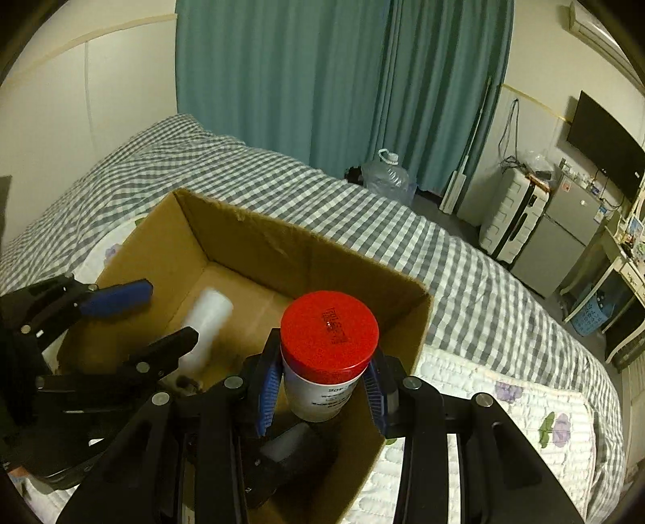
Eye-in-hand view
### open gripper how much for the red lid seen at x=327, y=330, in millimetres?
I'd put it at 35mm.

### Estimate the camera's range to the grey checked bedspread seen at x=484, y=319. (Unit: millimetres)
The grey checked bedspread seen at x=484, y=319 sits about 242mm away.

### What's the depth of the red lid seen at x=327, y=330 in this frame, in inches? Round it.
3in.

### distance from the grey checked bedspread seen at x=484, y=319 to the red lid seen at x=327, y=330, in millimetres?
245mm or so.

